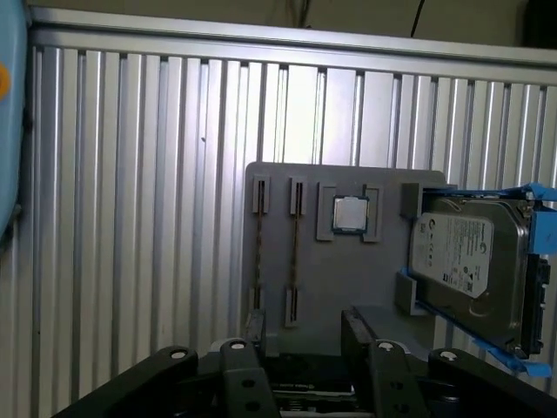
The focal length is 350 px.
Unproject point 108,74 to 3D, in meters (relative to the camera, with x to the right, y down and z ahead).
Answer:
(-0.168, -0.136, 0.335)

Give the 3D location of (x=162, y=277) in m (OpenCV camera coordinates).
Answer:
(-0.120, 0.066, 0.351)

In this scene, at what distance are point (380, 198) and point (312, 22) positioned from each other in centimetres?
19.6

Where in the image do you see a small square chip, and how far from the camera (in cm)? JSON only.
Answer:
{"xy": [351, 214], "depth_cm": 33.8}

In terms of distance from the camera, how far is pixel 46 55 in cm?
33.1

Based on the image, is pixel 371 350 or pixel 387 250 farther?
pixel 387 250

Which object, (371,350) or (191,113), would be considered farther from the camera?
(191,113)

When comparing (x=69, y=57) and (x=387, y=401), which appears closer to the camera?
(x=387, y=401)

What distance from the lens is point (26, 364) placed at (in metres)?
0.35

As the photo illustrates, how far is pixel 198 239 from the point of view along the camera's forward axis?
0.35 metres

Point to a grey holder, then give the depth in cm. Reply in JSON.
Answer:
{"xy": [375, 269], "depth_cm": 35.4}

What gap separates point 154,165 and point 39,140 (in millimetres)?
115

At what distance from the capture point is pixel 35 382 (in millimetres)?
353

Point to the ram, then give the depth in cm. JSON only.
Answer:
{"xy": [293, 253], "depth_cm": 34.6}

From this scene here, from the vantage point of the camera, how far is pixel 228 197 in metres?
0.35

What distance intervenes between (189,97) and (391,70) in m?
0.21

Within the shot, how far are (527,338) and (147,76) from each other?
1.236 ft

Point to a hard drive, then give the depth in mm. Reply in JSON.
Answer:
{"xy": [469, 261], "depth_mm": 257}

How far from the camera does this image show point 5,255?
0.34 m

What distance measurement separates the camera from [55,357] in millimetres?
353

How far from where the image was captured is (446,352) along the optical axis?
108mm
